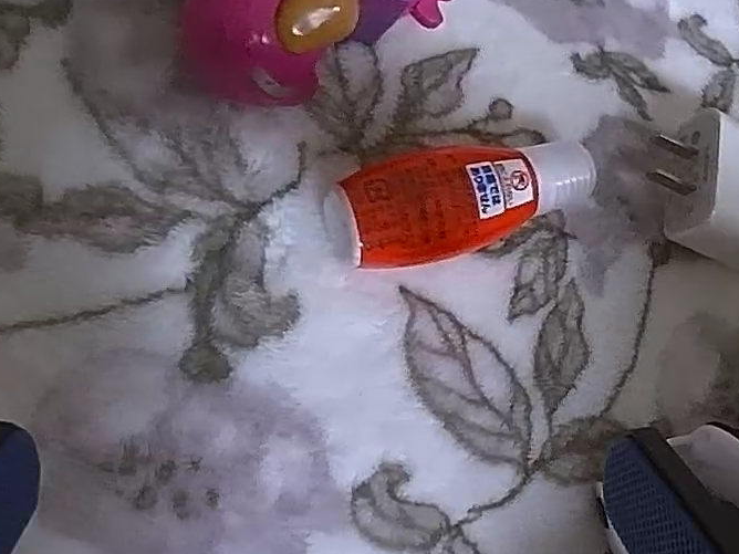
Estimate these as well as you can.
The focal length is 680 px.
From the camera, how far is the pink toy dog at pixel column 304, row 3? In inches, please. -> 5.8 in
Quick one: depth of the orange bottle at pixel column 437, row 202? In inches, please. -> 6.3 in
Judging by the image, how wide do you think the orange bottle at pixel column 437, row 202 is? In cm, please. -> 2.7 cm
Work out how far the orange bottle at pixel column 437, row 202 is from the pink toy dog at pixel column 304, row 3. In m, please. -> 0.056 m
